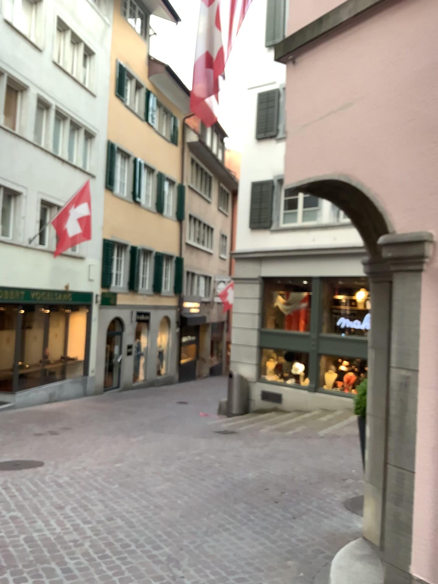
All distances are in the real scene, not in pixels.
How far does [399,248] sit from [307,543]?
2.70 meters

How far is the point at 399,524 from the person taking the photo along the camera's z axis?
2562mm

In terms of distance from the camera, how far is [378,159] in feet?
9.21

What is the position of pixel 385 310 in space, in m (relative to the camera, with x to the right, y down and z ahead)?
(1.23, 0.15, 3.66)

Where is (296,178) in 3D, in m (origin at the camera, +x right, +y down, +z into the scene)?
(0.51, -0.75, 3.31)

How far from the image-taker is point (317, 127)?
10.6ft

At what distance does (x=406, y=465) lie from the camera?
253cm

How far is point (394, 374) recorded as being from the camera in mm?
2678

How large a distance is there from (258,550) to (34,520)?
196 cm

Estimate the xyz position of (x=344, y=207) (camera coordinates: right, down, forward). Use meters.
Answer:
(0.89, -0.59, 3.52)

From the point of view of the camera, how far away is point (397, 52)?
274 centimetres

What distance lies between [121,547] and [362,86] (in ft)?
12.1

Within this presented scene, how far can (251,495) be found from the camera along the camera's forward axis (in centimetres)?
499

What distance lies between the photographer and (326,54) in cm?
320

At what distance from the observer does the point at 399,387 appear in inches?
104
